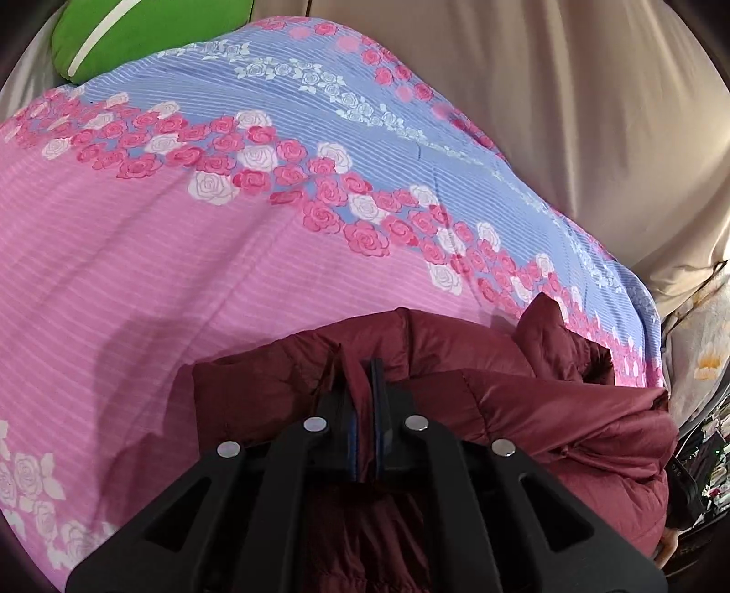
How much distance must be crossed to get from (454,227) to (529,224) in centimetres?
15.1

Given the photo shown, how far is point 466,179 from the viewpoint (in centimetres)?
31.6

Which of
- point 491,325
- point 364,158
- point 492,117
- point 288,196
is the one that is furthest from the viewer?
point 492,117

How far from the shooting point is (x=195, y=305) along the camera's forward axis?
0.110 m

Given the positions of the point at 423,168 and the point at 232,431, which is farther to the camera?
the point at 423,168

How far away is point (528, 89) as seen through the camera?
30.4cm

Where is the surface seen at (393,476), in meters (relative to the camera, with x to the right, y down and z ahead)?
(0.008, 0.049, 0.065)

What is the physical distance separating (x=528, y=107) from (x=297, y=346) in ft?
1.679

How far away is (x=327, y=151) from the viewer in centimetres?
24.1

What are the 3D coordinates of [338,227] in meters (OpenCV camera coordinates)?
(-0.018, -0.050, 0.196)

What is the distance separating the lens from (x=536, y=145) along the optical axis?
0.391 m

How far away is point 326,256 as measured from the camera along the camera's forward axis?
0.172 metres

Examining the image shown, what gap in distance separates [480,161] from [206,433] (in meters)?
0.480

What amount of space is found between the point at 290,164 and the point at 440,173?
0.182 m

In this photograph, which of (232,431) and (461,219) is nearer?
(232,431)

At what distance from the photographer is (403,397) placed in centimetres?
9.3

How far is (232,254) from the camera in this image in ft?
0.442
